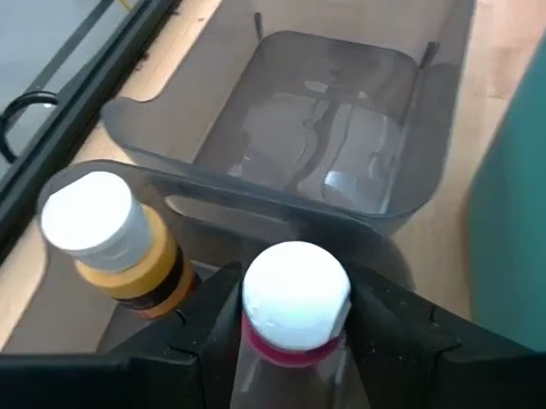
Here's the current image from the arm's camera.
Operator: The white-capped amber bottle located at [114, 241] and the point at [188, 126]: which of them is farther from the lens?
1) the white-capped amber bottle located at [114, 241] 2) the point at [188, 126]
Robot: 2) the point at [188, 126]
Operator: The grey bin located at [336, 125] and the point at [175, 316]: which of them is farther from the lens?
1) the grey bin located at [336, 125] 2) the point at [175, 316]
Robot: 1) the grey bin located at [336, 125]
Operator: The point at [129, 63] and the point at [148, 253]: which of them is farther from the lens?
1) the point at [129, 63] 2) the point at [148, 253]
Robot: 1) the point at [129, 63]
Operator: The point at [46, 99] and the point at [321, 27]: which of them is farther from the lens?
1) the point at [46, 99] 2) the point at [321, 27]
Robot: 1) the point at [46, 99]
